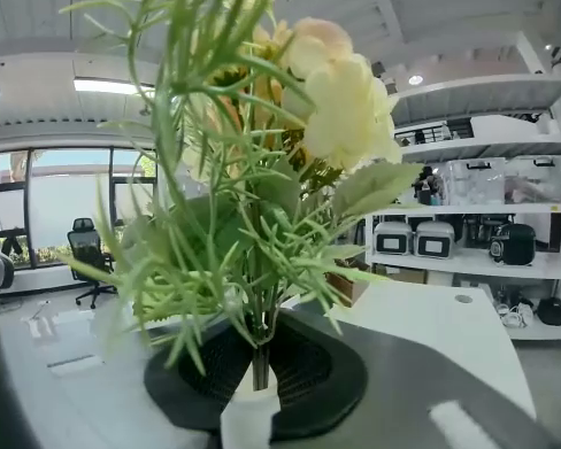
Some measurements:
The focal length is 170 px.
**Is the point at (106,193) in front of the point at (409,286), as seen from the camera?**
no

**What's the distance to the point at (382,77) from the camera position in centimeters?**
Close to 113.4cm.

**From the camera, how far is the point at (392,91) in centimeters?**
113.4cm, roughly.

**Roughly how far is the point at (409,286) from the point at (382,77) in the actual scene in centimeters?**
The distance is about 165.6cm.

**From this vantage point, how far off is the point at (367,315) in centimeters?**
It's 41.0cm away.

**How much is the distance from the point at (389,291) to the point at (106,193) in centimeters?**
It's about 388.3cm.

